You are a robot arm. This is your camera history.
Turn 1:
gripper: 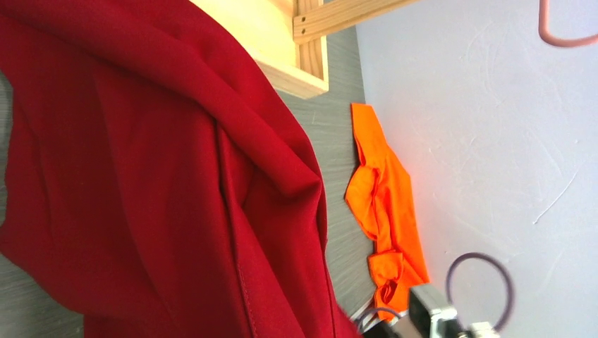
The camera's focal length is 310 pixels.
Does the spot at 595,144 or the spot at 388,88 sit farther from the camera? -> the spot at 388,88
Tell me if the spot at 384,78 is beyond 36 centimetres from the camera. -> yes
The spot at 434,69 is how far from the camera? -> approximately 49.6 centimetres
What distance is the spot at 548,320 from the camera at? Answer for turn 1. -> approximately 44.2 centimetres
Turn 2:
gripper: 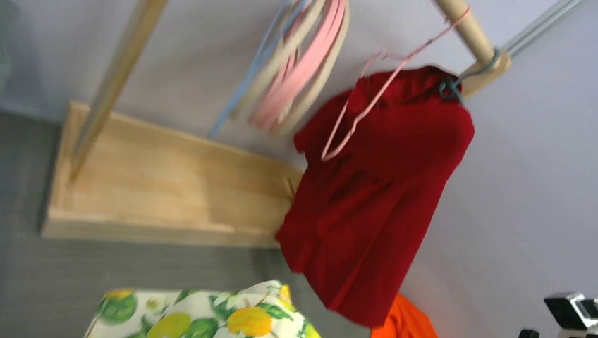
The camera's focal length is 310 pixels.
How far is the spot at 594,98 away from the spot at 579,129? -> approximately 6.3 centimetres
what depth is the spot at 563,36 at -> approximately 62.2 centimetres
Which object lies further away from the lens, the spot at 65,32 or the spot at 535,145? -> the spot at 535,145
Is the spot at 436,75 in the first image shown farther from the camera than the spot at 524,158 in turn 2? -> no
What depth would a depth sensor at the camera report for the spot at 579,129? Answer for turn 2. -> approximately 63.4 centimetres
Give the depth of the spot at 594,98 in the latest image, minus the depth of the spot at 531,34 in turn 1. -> 19.1 centimetres
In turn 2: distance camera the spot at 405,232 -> approximately 47.5 centimetres
